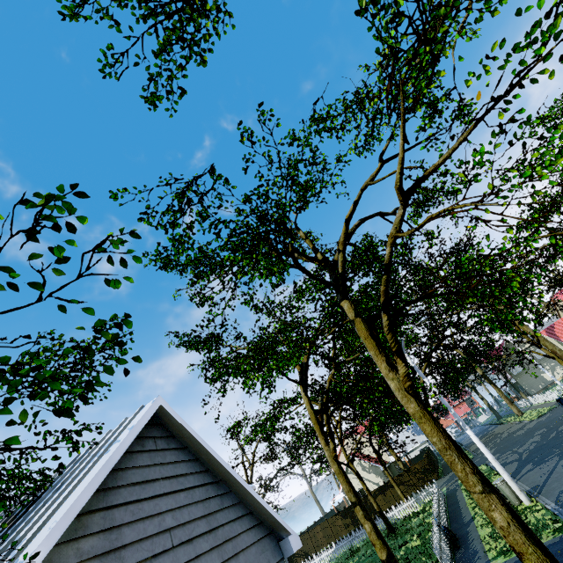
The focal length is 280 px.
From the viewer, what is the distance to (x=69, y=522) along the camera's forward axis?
3.38 m

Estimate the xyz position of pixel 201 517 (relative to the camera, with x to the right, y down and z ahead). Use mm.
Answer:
(-1497, 4392, 5234)

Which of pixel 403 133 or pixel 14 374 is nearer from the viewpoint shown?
pixel 14 374

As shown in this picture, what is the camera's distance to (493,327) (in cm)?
832

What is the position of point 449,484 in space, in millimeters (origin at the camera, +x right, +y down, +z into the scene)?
(15017, 18075, 25094)

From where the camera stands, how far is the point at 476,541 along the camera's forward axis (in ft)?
37.3

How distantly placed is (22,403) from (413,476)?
4006cm

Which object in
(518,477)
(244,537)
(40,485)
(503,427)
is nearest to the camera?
(40,485)

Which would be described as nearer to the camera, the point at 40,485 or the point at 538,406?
the point at 40,485

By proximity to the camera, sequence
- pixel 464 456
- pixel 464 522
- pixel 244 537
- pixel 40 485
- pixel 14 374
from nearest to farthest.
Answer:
pixel 14 374, pixel 40 485, pixel 244 537, pixel 464 456, pixel 464 522

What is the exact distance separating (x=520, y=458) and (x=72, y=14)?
30712 mm

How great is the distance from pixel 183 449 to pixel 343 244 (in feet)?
24.3

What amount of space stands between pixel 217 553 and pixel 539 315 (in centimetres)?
2570

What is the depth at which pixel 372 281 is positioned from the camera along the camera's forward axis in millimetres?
11094

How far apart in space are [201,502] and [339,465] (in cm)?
971

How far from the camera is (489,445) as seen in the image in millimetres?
31781

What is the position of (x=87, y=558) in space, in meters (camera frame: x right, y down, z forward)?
(-2.44, 3.47, 3.54)

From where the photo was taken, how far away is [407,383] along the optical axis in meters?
7.12

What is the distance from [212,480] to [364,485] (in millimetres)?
20711

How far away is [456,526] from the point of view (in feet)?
46.7

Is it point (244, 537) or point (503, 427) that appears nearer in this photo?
point (244, 537)

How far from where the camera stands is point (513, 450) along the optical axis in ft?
74.4

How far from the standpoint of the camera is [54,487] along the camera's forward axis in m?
5.00
